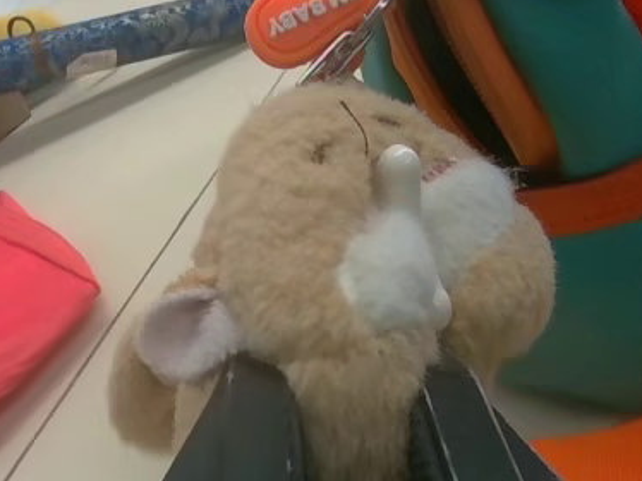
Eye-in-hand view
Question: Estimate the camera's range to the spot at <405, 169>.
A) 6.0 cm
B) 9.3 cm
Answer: B)

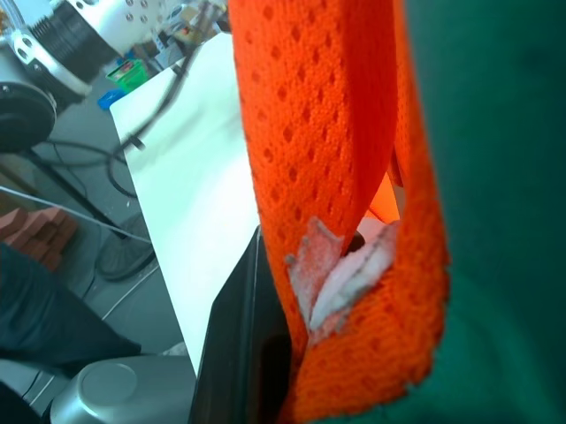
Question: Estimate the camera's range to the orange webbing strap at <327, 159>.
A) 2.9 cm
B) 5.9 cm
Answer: B)

